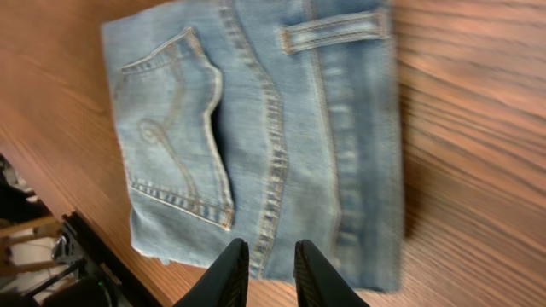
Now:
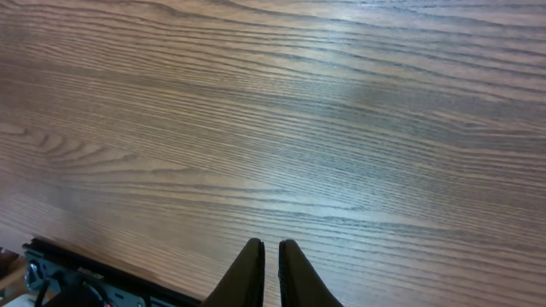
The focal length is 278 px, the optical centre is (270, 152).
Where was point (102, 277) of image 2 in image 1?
[120, 284]
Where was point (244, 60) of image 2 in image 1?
hidden
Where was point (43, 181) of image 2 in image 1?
[102, 164]
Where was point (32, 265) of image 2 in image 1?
[63, 238]
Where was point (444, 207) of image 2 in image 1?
out of view
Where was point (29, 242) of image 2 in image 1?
[69, 214]
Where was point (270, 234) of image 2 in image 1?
out of view
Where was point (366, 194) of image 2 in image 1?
out of view
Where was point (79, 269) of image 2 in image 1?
[102, 264]
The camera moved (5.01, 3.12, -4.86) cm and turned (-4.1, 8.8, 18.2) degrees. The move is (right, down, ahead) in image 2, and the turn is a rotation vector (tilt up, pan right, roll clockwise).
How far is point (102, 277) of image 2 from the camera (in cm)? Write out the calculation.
Match in image 1: (120, 284)
Lens distortion: small
Corrected for the turn = (120, 284) rotated by (4.1, -8.8, -18.2) degrees = (118, 319)
Disparity in y = 319 - 277 = 42 px
Pixels from centre = 319 - 152 = 167 px
Depth = (focal length * move down - pixels from centre * move ahead) / disparity = (278 * 3.12 - 167 * (-4.86)) / 42 = (867.36 - (-811.62)) / 42 = 1678.98 / 42 = 40.0 cm
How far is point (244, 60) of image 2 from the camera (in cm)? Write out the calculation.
Match in image 1: hidden, so can't triangulate
Depth by eye: about 23.8 cm
